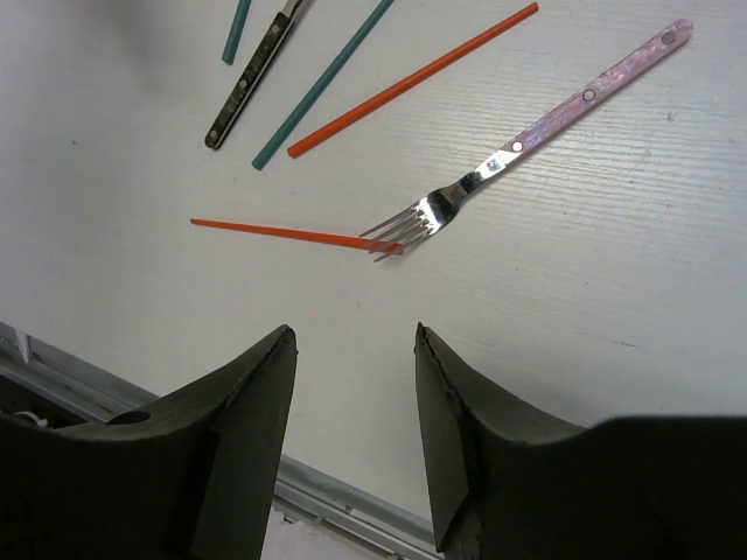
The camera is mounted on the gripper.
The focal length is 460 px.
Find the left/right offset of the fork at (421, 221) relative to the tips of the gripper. right by 1.5 inches
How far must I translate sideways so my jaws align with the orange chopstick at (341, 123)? left by 0.7 inches
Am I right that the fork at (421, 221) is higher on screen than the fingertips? yes
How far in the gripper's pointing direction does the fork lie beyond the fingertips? about 5.7 inches
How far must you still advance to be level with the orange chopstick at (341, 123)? about 8.3 inches
